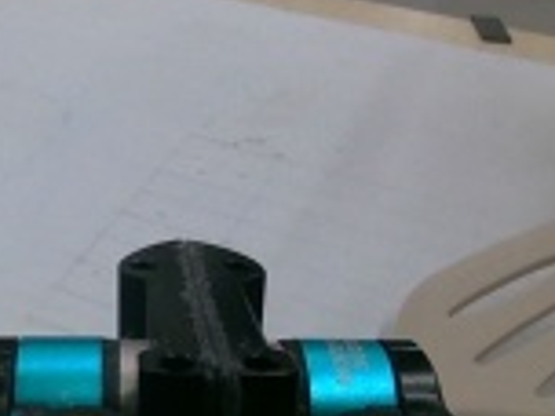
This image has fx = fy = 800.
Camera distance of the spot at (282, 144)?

415 millimetres.

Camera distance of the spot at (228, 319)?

79 millimetres.

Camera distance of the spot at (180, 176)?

375 millimetres.

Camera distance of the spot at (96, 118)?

411 millimetres.

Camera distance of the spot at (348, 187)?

388 millimetres.

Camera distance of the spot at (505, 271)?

293 millimetres.

